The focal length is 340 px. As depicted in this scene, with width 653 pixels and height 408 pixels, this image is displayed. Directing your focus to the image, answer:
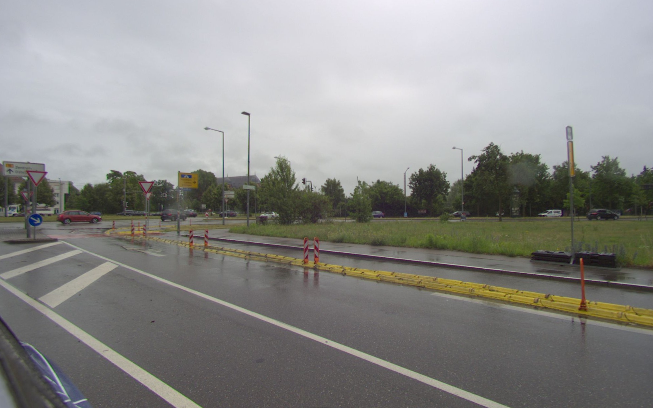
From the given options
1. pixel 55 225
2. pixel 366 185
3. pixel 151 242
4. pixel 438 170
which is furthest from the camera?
pixel 366 185

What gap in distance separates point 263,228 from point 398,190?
2003 inches

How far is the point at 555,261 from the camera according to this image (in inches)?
349

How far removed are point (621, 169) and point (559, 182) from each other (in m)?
12.6

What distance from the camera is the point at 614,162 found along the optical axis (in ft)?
235

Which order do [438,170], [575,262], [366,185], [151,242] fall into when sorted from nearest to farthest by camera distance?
1. [575,262]
2. [151,242]
3. [438,170]
4. [366,185]

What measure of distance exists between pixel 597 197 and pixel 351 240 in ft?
280

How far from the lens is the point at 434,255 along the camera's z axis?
12.1 m

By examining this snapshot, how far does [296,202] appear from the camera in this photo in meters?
30.4

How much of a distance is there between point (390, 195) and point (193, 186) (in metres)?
48.9

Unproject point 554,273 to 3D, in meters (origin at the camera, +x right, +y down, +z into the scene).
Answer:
(6.04, 1.78, 8.80)

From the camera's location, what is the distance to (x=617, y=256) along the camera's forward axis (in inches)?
315

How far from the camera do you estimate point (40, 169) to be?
64.5 ft

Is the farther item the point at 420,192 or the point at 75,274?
the point at 420,192

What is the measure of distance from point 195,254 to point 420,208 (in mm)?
67894

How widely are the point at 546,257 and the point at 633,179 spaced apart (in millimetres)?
82169

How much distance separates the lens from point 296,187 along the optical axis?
30.5 meters

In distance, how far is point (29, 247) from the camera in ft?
48.7

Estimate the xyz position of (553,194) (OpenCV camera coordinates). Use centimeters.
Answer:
(4921, -159, 7196)

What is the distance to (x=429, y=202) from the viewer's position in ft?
237

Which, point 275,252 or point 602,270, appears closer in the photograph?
point 602,270

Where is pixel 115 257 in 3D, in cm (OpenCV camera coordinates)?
(-700, 181, 1155)

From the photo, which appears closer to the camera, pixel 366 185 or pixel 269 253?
pixel 269 253
